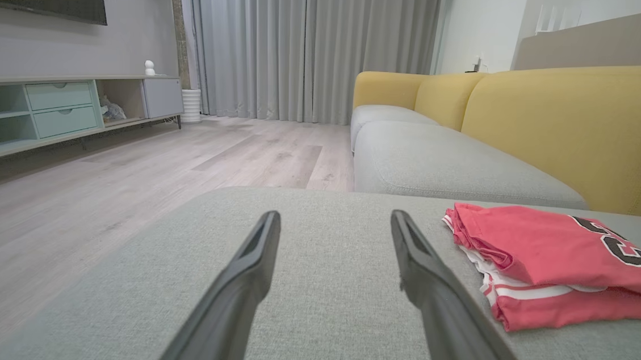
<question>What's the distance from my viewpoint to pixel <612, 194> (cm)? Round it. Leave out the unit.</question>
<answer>62</answer>
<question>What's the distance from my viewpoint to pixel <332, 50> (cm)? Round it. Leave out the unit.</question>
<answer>352</answer>
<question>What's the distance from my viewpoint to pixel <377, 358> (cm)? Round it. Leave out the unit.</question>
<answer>19</answer>
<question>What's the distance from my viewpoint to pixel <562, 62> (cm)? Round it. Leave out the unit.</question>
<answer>126</answer>
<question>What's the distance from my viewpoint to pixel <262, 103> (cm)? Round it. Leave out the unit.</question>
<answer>380</answer>
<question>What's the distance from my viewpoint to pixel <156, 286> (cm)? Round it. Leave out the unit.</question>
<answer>26</answer>
